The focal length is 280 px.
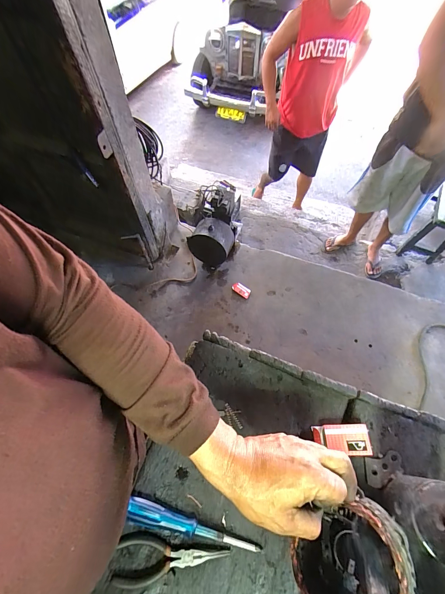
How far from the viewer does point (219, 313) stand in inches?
58.52

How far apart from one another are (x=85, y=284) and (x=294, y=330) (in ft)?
4.047

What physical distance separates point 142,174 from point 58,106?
36.9cm

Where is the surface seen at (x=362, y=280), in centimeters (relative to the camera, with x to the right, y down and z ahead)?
(76.6, -8.9, 154.5)

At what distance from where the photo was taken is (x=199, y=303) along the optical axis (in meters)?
1.508

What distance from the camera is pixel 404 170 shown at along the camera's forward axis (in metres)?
1.311

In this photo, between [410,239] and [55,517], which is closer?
[55,517]

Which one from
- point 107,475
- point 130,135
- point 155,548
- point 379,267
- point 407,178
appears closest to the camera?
point 107,475

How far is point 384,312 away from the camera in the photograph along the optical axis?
1472 mm

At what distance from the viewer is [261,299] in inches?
59.04

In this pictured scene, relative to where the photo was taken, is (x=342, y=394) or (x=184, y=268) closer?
(x=342, y=394)

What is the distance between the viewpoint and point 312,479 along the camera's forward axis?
27.0 centimetres

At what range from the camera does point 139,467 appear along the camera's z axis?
0.434 meters

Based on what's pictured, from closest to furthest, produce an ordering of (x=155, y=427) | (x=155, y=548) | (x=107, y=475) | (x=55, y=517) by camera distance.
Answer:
(x=55, y=517)
(x=107, y=475)
(x=155, y=427)
(x=155, y=548)

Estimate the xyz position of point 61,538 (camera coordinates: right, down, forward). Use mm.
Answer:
(-117, 176, 207)

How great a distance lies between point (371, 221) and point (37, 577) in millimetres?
2596

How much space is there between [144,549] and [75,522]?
0.815ft

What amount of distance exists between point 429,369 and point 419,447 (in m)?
1.136

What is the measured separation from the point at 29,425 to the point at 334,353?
1.344 meters

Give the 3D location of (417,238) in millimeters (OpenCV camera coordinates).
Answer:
(1242, -370, 1800)

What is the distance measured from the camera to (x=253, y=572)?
37.6 centimetres

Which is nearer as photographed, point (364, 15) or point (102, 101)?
point (102, 101)

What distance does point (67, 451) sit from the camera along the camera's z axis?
229mm
